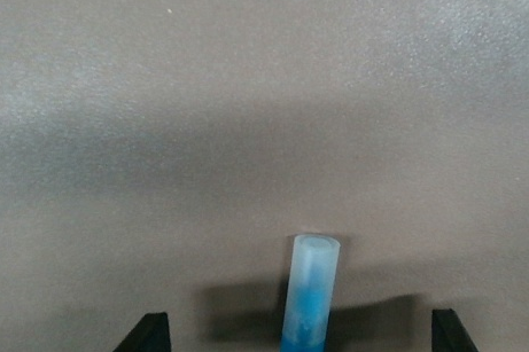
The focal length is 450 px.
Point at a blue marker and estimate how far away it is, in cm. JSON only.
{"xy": [306, 338], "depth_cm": 14.9}
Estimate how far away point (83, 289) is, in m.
0.156
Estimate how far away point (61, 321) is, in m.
0.158
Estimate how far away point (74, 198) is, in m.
0.151
